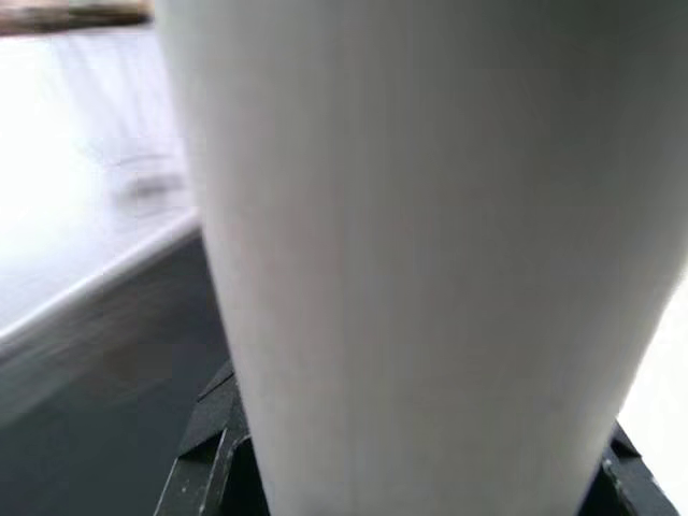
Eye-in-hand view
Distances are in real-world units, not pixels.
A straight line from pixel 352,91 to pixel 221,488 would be 5 cm long.
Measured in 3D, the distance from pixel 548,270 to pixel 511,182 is 1 cm.
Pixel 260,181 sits 5 cm from the camera.
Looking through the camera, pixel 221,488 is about 6 cm away.
